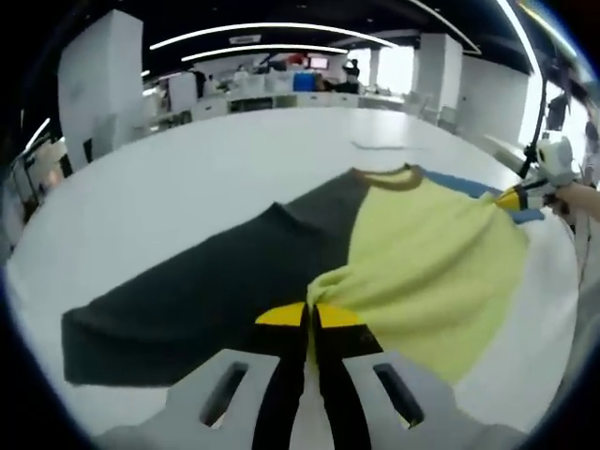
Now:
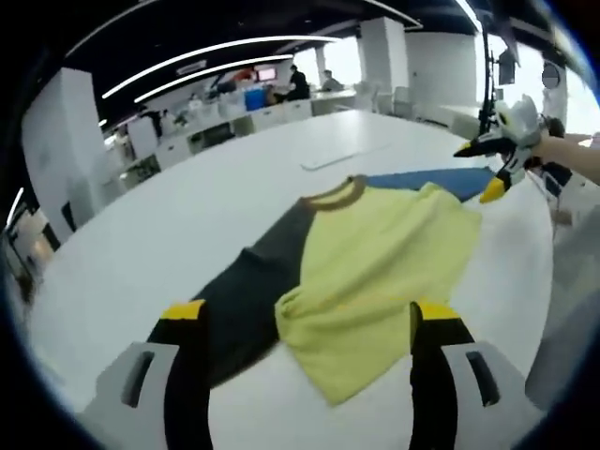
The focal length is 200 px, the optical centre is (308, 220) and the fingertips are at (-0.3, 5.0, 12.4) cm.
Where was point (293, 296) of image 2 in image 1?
[338, 278]
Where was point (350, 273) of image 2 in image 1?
[412, 262]
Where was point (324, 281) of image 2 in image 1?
[378, 266]
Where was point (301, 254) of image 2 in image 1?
[351, 227]
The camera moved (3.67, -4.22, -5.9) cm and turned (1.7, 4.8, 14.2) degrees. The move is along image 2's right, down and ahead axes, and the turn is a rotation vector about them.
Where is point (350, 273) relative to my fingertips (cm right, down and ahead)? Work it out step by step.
In image 1: (412, 262)
Lens distortion: too large to triangulate
Estimated depth ~ 22.3 cm
Right of the camera ~ 4.9 cm
Down from the camera ~ 6.2 cm
Offset = (right, down, depth) - fingertips = (4.9, 6.2, 22.3) - (-0.3, 5.0, 12.4) = (5.2, 1.2, 9.9) cm
Would closing now pinch that exact spot? no
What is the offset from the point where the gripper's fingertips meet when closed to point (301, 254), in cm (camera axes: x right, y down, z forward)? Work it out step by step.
In image 1: (351, 227)
Lens distortion: small
Corrected for the turn = (351, 227) rotated by (-1.7, -4.8, -14.2) degrees = (335, 224)
Shift in x = 335 - 301 = 34 px
Pixels from centre = 335 - 308 = 27 px
Depth = (focal length * move right - pixels from centre * move ahead) / shift = (200 * 3.67 - 27 * (-5.9)) / 34 = (734 - (-159.3)) / 34 = 893.3 / 34 = 26.3 cm
Right of the camera = (x - centre x) * depth / focal length = (301 - 308) * 26.3 / 200 = -0.9 cm
Down from the camera = (y - centre y) * depth / focal length = (254 - 220) * 26.3 / 200 = 4.5 cm
Offset = (right, down, depth) - fingertips = (-0.9, 4.5, 26.3) - (-0.3, 5.0, 12.4) = (-0.6, -0.5, 13.9) cm
Would closing now pinch that exact spot? no
